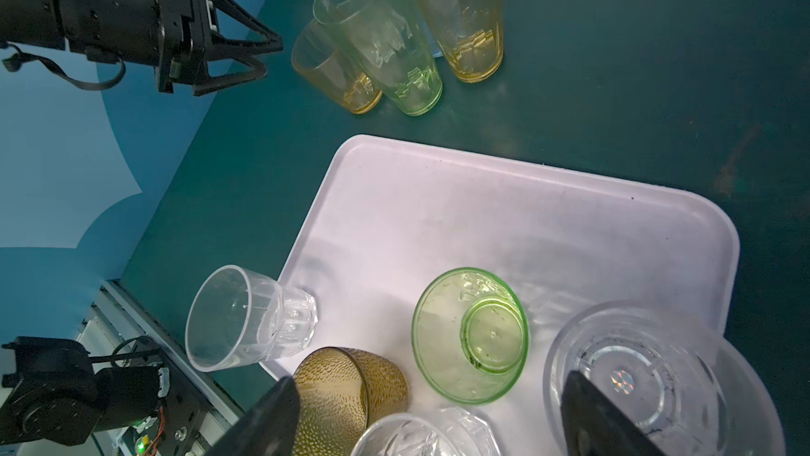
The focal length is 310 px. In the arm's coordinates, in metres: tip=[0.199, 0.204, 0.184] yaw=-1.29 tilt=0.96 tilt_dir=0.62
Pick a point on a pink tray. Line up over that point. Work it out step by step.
Pink tray: pixel (456, 210)
Where the gripper would land: (515, 371)
Gap right in the image ≈ -0.041 m
Gap up in the image ≈ 0.135 m
Image right, in the arm's axes = (cos(yaw), sin(yaw)) = (cos(-1.29), sin(-1.29)) = (0.277, -0.961)
Image up, in the arm's axes = (-sin(yaw), cos(yaw)) = (0.961, 0.277)
Move = gap right · image right + gap up · image up = -0.041 · (0.277, -0.961) + 0.135 · (0.961, 0.277) = (0.118, 0.077) m
Goal = tip + move = (0.199, 0.204) + (0.118, 0.077) = (0.317, 0.281) m
Distance to move = √(0.118² + 0.077²) = 0.141 m
Lined up before moving (within 0.02 m)? 0.141 ≥ 0.02, so no
